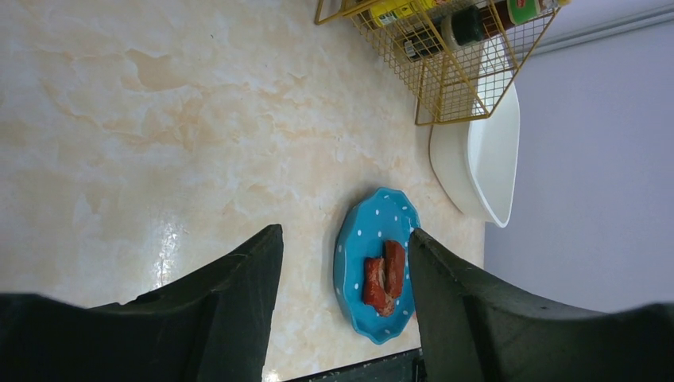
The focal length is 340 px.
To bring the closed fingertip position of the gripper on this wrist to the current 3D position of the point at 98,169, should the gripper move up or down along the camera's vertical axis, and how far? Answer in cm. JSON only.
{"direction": "up", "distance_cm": 3.3}

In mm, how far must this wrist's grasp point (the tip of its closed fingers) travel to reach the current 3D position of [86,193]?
178

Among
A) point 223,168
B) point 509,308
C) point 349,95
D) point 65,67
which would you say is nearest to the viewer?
point 509,308

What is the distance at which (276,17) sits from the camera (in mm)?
345

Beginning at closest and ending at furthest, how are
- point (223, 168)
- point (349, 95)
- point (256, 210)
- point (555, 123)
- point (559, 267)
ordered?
point (223, 168) < point (256, 210) < point (349, 95) < point (559, 267) < point (555, 123)

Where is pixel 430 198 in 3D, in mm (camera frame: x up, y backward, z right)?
(-13, -601, 153)

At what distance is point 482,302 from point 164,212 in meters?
0.24

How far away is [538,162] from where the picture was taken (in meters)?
0.85

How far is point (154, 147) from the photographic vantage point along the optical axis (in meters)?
0.25

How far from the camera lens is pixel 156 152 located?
0.823 ft

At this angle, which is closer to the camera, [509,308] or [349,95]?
[509,308]

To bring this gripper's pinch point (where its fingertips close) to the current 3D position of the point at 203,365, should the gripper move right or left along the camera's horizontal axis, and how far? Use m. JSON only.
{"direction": "left", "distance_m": 0.028}

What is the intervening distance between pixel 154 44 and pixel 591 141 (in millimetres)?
899

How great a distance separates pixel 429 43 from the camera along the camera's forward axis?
1.377 feet

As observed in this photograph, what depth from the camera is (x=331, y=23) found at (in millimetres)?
411

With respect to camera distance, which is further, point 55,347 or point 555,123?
point 555,123

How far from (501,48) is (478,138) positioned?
0.20m

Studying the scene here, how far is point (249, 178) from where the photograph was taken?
31.4 centimetres

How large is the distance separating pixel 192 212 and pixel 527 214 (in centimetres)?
81.2

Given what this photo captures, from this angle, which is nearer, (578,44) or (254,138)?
(254,138)

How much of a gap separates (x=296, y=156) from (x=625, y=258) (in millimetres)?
749

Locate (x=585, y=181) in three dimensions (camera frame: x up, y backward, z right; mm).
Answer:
(21, -782, 558)

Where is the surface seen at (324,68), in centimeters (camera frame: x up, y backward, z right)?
(14.3, -39.9, -2.1)

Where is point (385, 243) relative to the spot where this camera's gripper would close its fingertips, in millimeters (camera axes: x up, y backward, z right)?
(-50, -309, 58)

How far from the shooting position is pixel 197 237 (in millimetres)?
273

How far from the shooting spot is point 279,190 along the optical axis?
0.34m

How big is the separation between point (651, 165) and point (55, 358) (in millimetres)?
964
